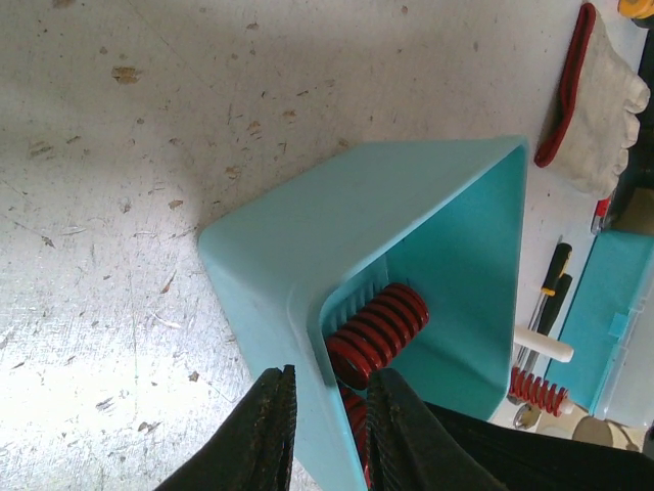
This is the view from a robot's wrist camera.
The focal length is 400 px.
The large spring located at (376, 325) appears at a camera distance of 19 centimetres.
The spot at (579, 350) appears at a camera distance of 58 centimetres.
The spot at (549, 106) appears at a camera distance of 33 centimetres.
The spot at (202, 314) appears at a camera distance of 15 centimetres.
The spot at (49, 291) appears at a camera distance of 11 centimetres.
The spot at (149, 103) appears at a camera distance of 12 centimetres.
